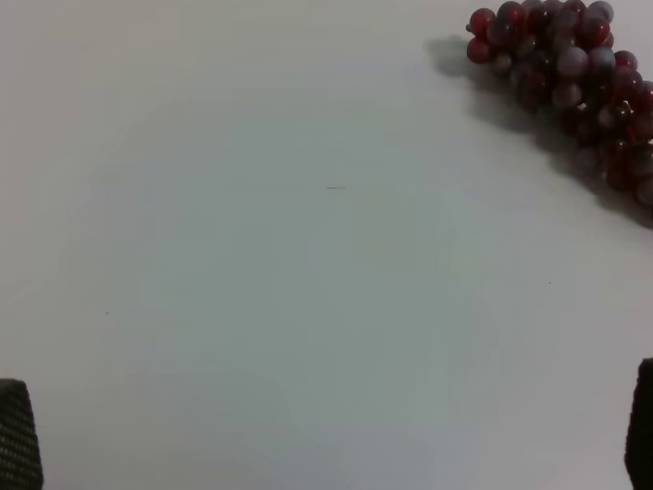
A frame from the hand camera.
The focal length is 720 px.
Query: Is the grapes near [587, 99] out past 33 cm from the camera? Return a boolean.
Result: true
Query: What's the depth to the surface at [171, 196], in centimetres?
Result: 44.6 cm
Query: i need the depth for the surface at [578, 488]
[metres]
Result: 0.361 m
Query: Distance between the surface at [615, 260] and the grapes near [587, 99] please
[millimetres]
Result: 101 mm
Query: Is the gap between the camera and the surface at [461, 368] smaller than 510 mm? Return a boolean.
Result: true
